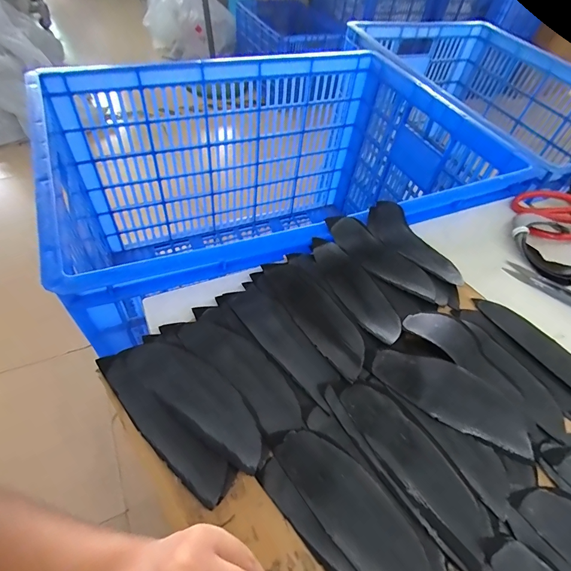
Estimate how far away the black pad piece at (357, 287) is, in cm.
36.4
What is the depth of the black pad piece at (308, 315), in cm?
34.9
